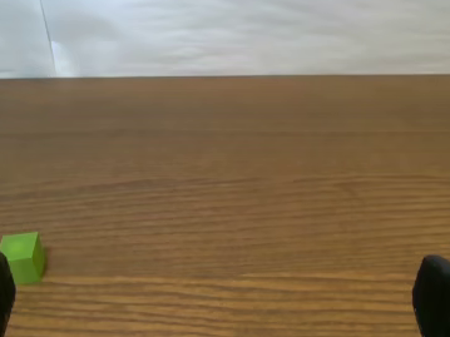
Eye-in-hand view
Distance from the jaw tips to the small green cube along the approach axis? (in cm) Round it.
13 cm

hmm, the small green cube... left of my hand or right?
left

